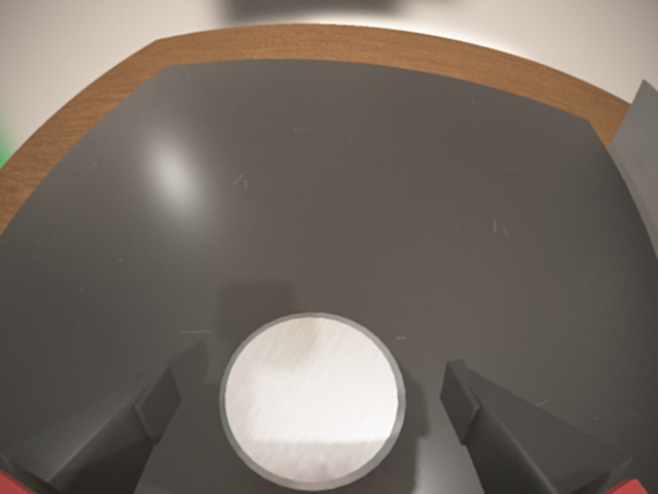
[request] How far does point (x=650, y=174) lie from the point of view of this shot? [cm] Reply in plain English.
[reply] The range from the camera to point (x=650, y=174) is 34.2 cm.
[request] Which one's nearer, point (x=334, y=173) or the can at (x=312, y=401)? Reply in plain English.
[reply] The nearer to the camera, of point (x=334, y=173) and the can at (x=312, y=401), is the can at (x=312, y=401).
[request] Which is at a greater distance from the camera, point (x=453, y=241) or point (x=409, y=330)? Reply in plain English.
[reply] Comparing point (x=409, y=330) and point (x=453, y=241), the more distant object is point (x=453, y=241).
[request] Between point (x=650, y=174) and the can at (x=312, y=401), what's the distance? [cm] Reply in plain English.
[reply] distance from point (x=650, y=174) to the can at (x=312, y=401) is roughly 68.0 cm
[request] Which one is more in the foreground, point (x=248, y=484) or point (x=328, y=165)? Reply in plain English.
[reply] Depth-wise, of point (x=248, y=484) and point (x=328, y=165), the nearer is point (x=248, y=484).
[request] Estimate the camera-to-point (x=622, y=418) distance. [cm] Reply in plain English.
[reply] Point (x=622, y=418) lies at roughly 16.0 cm from the camera.
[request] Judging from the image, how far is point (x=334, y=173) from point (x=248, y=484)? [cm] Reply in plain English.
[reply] Taking depth into account, point (x=334, y=173) and point (x=248, y=484) are 30.8 cm apart.
